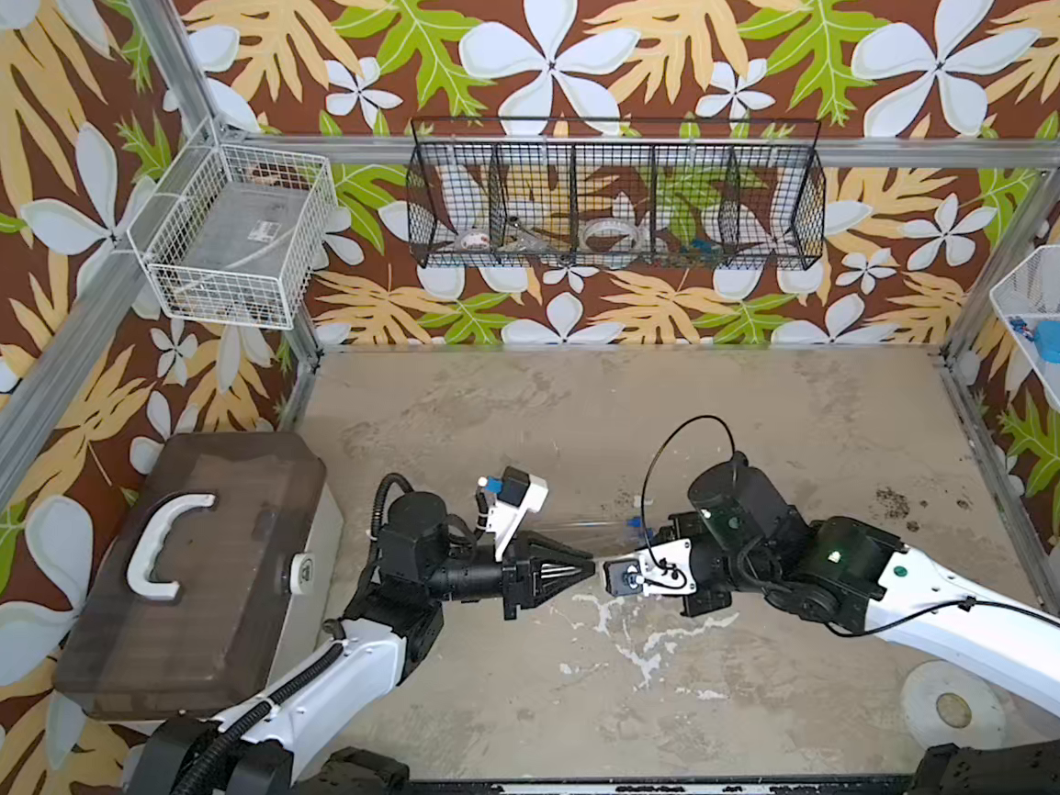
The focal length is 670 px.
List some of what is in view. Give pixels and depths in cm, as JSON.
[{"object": "blue object in basket", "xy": [1058, 341], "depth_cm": 87.1}, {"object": "brown plastic case", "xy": [212, 534], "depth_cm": 77.8}, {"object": "black wire basket", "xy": [496, 194], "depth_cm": 98.8}, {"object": "white wire basket", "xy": [234, 235], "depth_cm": 87.2}]
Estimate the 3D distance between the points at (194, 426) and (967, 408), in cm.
125.0
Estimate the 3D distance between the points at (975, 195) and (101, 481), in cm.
123.5
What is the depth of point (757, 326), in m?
1.240
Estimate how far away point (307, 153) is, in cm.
92.2
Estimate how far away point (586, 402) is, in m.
1.158
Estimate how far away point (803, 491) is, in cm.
103.9
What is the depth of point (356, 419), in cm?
113.6
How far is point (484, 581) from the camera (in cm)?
69.6
